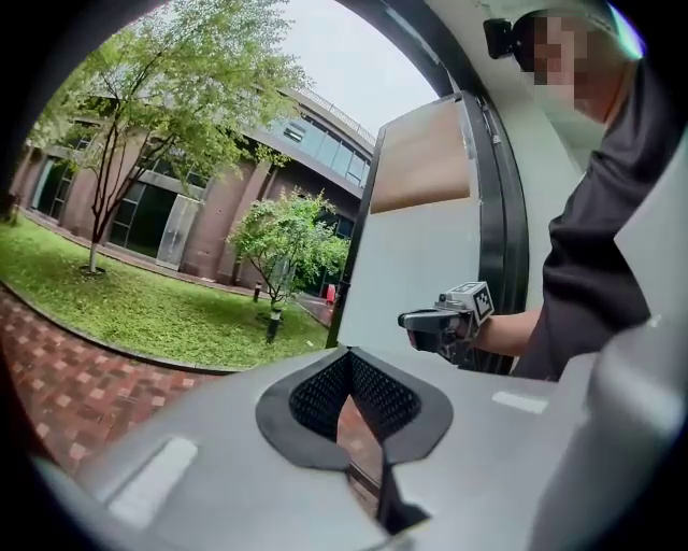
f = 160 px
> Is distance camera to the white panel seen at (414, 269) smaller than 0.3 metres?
no
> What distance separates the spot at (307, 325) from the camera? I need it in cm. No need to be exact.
359 centimetres
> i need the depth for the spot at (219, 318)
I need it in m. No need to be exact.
2.36 metres
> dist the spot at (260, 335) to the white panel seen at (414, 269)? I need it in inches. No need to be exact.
102 inches
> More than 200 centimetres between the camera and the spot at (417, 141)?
no
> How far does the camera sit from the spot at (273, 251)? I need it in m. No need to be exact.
2.66 metres
